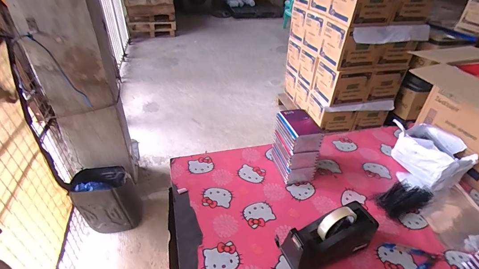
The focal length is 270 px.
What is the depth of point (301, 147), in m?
0.766
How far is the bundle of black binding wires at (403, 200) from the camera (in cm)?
74.6
